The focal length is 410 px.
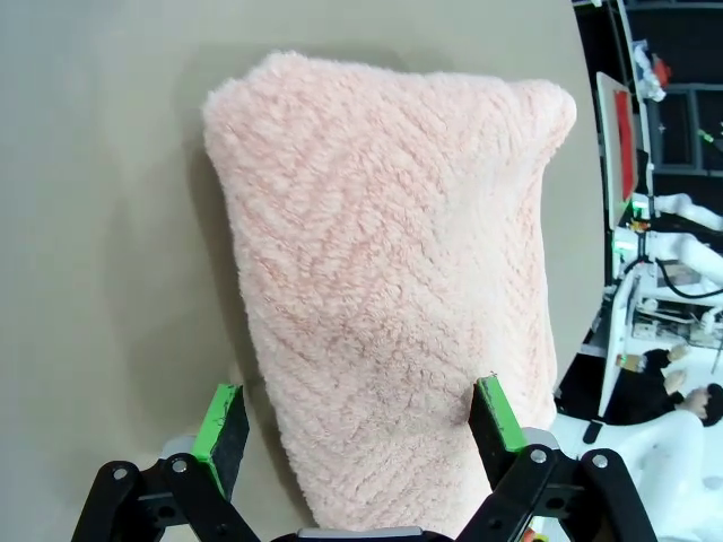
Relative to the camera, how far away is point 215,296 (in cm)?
14.2

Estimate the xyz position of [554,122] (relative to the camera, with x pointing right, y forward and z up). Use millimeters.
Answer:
(90, 166, 72)

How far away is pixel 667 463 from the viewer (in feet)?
1.571

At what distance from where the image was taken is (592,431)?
23.11 inches

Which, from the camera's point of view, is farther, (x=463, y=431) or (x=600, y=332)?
(x=600, y=332)

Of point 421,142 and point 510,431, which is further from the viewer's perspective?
point 421,142

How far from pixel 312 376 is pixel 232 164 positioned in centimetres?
6.5

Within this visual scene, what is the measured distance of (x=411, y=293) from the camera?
0.121m

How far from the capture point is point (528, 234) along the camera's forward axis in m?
0.196

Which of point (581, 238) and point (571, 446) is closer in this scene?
point (581, 238)

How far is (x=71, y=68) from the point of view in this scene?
9.4 cm

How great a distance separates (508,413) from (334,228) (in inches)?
2.99

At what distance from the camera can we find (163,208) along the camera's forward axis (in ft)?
0.410

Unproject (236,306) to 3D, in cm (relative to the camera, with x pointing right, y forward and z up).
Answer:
(-4.6, 14.9, -1.1)

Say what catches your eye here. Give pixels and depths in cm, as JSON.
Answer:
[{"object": "towel", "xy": [395, 282], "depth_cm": 11.9}]

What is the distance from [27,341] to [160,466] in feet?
0.184

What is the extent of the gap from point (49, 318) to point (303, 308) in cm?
8.0

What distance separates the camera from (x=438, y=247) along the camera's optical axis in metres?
0.131
